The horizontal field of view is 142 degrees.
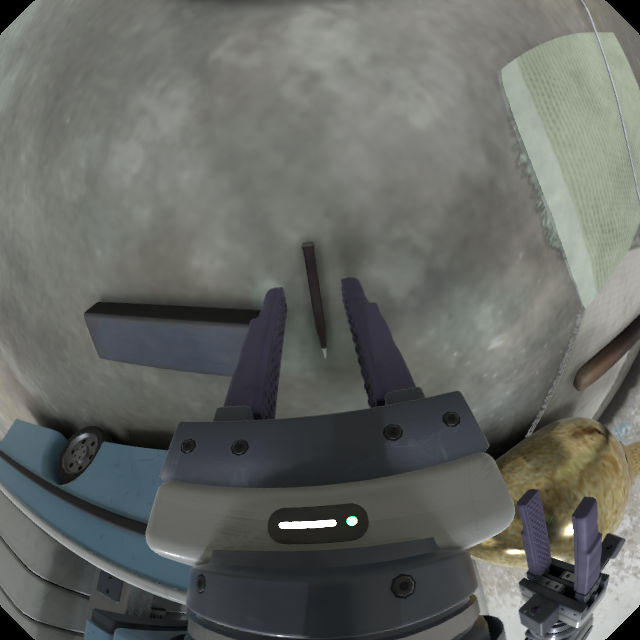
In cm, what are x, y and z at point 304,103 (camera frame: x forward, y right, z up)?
(13.3, -1.1, 14.8)

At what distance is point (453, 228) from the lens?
181mm

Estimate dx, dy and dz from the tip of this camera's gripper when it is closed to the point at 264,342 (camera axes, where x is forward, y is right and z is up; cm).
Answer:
(-5.6, -2.0, -2.7)

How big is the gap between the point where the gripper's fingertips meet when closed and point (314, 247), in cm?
4.2

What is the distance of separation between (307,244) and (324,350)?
9.5cm

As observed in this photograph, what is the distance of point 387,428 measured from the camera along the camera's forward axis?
56 millimetres

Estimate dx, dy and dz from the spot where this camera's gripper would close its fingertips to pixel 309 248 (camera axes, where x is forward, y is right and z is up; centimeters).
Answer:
(1.1, -0.3, 3.4)

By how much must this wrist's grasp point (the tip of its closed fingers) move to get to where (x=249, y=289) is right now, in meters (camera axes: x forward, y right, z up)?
(0.034, -0.052, 0.008)

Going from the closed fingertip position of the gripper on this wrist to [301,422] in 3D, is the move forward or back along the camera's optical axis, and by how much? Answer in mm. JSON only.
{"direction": "back", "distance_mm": 106}

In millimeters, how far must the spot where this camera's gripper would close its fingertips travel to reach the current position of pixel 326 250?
42

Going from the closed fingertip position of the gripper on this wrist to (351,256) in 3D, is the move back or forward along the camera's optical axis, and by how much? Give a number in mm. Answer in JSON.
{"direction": "forward", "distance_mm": 24}

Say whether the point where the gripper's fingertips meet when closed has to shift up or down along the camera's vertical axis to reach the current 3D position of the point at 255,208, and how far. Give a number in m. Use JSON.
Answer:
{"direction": "up", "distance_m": 0.063}

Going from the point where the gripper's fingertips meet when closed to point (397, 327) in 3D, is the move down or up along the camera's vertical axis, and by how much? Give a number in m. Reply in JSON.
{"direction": "down", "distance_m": 0.024}

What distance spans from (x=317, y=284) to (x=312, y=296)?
0.011 m

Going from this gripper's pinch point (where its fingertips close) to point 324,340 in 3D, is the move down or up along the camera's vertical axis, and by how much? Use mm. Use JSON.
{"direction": "down", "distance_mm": 34}

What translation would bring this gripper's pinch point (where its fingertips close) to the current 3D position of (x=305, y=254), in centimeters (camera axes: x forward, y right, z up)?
(1.3, -0.6, 3.0)

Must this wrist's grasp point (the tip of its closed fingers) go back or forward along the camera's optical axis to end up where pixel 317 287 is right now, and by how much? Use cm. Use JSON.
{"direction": "forward", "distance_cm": 2.7}

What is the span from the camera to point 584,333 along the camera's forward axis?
0.807ft

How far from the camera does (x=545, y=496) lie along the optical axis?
0.672ft
